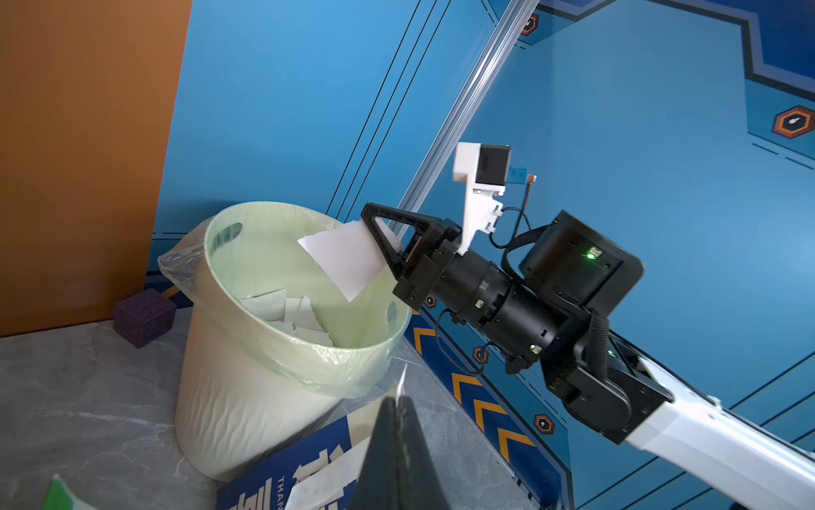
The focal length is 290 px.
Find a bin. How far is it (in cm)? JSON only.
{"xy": [246, 367], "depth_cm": 27.6}
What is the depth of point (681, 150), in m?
0.524
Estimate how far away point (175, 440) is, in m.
0.396
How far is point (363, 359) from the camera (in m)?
0.291
